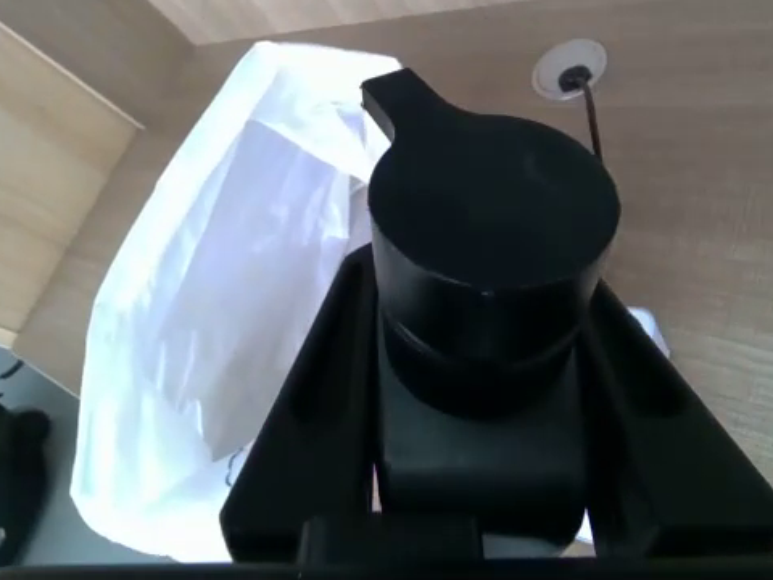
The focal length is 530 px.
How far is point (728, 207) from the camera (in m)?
0.295
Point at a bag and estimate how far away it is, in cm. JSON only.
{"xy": [253, 219], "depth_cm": 41.0}
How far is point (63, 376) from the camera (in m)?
0.554
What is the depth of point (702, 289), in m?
0.281
